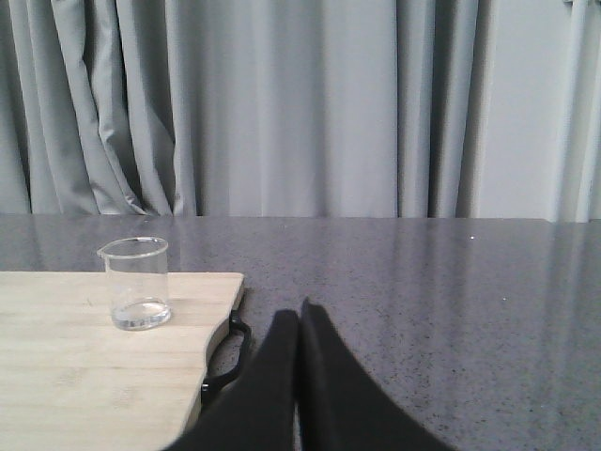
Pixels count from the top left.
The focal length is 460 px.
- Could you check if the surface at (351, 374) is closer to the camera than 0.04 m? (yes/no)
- no
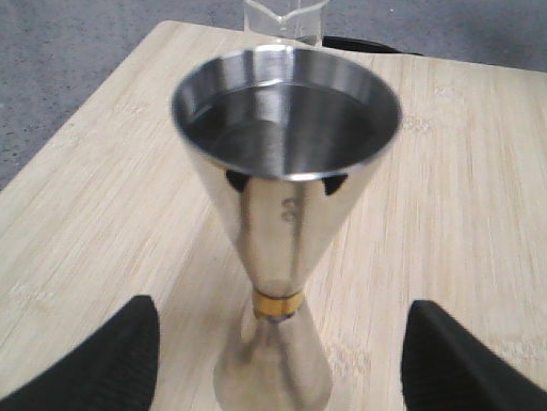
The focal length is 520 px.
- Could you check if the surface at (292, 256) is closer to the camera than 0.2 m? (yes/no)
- yes
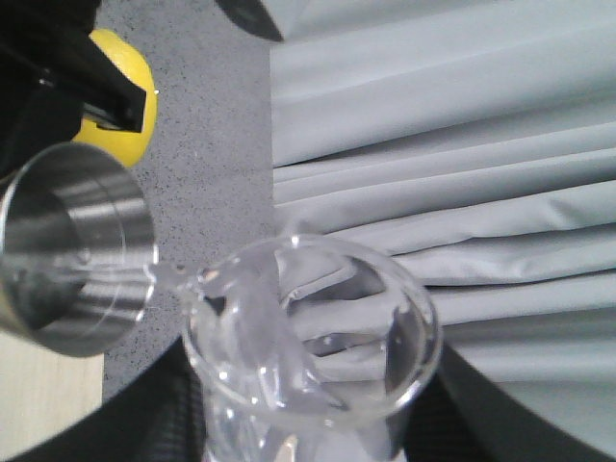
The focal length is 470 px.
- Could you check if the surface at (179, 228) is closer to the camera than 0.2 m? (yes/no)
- no
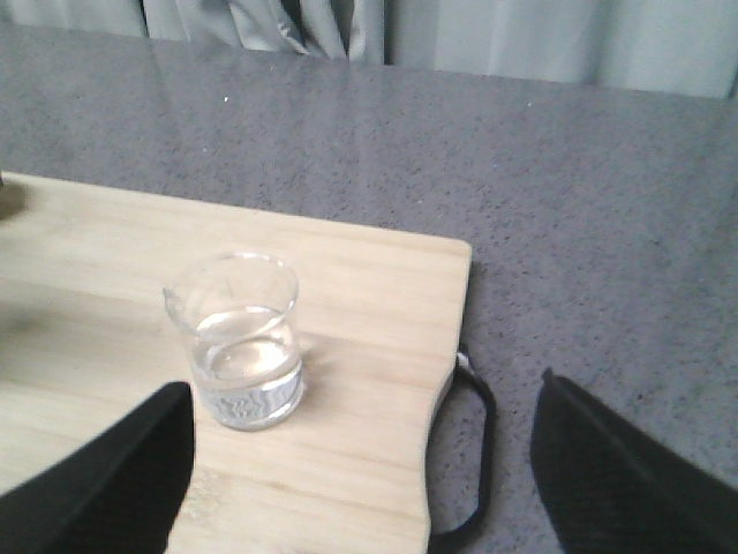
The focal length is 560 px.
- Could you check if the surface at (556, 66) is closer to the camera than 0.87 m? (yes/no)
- yes
